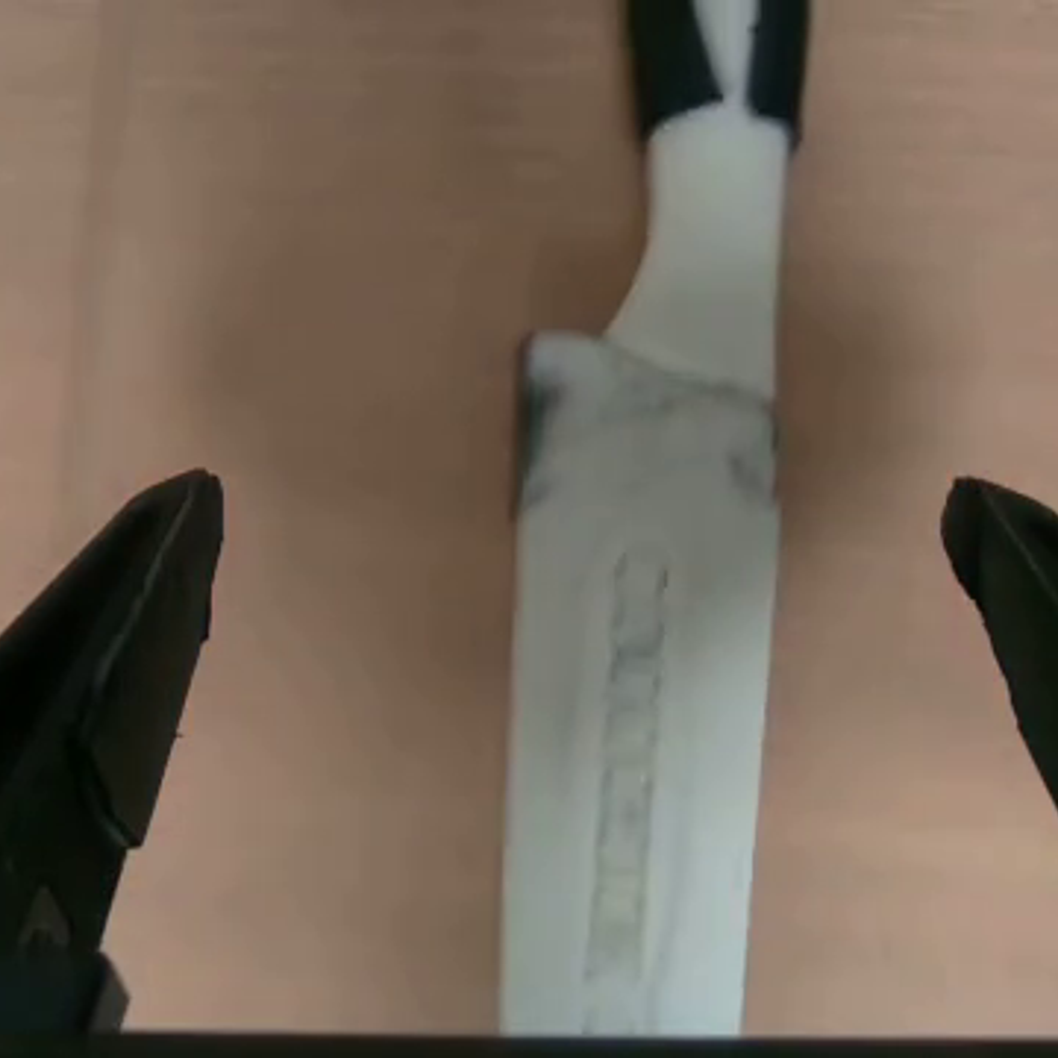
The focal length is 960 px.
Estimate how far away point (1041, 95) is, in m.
0.179
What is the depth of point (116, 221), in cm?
18.2
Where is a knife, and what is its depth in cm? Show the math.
Location: (648, 615)
Edge pixels: (518, 510), (779, 523)
Apparent size = sqrt((779 - 518)^2 + (523 - 510)^2) = 261 px
Real size ≈ 4.6 cm
Depth = focal length * real size / apparent size = 960 * 4.6 / 261 = 16.9 cm
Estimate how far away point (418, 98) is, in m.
0.182
